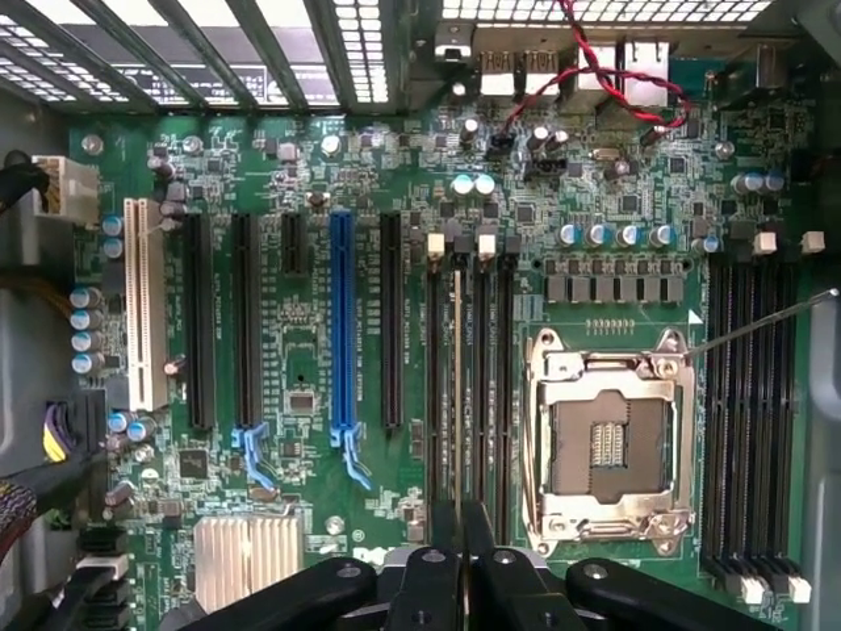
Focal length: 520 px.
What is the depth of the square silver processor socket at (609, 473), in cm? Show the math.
Physical size ~ 8.4 cm
Endpoints: (609, 352), (609, 539)
Size in pixels = 539 - 352 = 187 px
Distance from the camera = focal length * physical size / size in pixels = 520 * 8.4 / 187 = 23.4 cm
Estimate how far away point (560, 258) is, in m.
0.227
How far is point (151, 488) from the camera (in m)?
0.228
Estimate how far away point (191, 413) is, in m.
0.221
